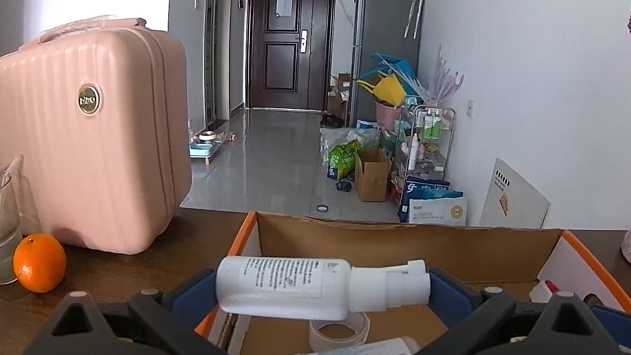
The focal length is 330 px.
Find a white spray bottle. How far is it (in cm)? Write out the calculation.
Position in the image: (307, 287)
Edge pixels: (321, 321), (323, 258)
Span in pixels = √((323 - 321)² + (321 - 258)²) = 63 px
Real span ≈ 2.7 cm
Distance = focal length × real span / span in pixels = 330 × 2.7 / 63 = 14.1 cm
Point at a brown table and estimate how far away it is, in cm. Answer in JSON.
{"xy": [117, 285], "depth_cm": 27.2}
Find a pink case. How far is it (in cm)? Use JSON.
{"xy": [77, 134], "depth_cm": 23.9}
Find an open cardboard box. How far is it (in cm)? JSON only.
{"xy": [413, 245], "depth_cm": 29.7}
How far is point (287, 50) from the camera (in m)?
4.19
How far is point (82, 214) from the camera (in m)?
0.28
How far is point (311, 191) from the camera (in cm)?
230.8
